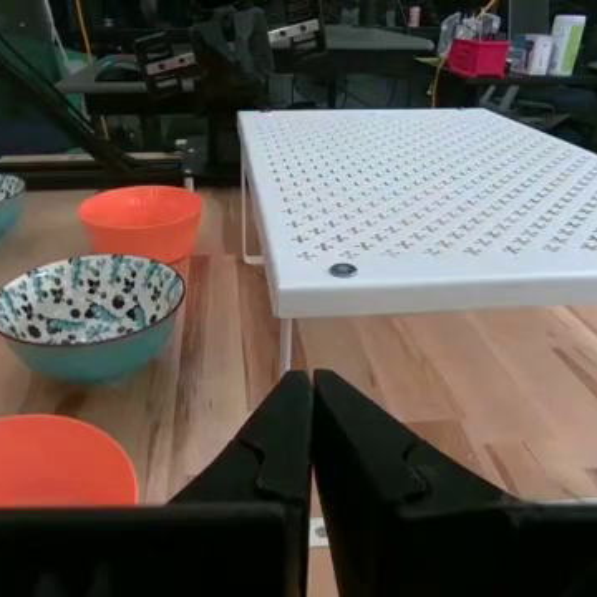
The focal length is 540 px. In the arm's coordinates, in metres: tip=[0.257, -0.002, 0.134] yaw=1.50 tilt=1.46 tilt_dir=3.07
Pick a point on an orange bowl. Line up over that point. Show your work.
Orange bowl: pixel (123, 231)
Spot straight below the gripper: below the image
Gap right in the image ≈ -0.135 m
Gap up in the image ≈ 0.356 m
Image right, in the arm's axes = (cos(yaw), sin(yaw)) = (cos(1.50), sin(1.50)) = (0.071, 0.997)
Image up, in the arm's axes = (-sin(yaw), cos(yaw)) = (-0.997, 0.071)
Move = gap right × image right + gap up × image up = -0.135 × (0.071, 0.997) + 0.356 × (-0.997, 0.071) = (-0.365, -0.109) m
Goal = tip + move = (0.257, -0.002) + (-0.365, -0.109) = (-0.108, -0.111) m
Distance to move = √((-0.365)² + (-0.109)²) = 0.381 m
Lined up before moving (within 0.02 m)? 0.381 ≥ 0.02, so no
